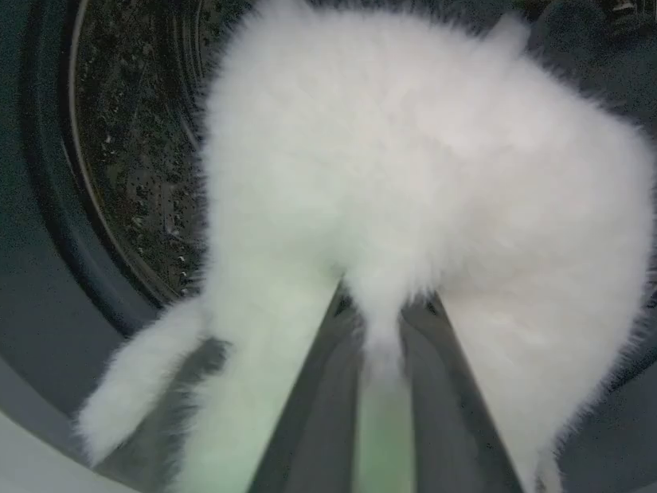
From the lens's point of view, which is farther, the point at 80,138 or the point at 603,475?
the point at 80,138

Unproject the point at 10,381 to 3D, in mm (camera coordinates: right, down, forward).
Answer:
(-124, 53, 169)

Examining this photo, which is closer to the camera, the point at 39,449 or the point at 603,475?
the point at 603,475

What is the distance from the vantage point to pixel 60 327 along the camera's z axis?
0.195 metres

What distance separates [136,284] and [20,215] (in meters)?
0.083

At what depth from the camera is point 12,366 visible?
0.545 feet

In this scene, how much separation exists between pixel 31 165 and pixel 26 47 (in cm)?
5.1

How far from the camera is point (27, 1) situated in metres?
0.129

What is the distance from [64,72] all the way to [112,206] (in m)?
0.081

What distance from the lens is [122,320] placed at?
233 mm

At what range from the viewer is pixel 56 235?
0.655ft

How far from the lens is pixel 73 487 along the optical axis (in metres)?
0.222

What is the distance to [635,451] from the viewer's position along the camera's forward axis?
16.1 cm

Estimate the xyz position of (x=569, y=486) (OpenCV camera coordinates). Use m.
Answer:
(0.119, 0.121, 0.178)

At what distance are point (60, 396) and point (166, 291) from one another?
0.093 meters

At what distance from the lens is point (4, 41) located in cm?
12.9
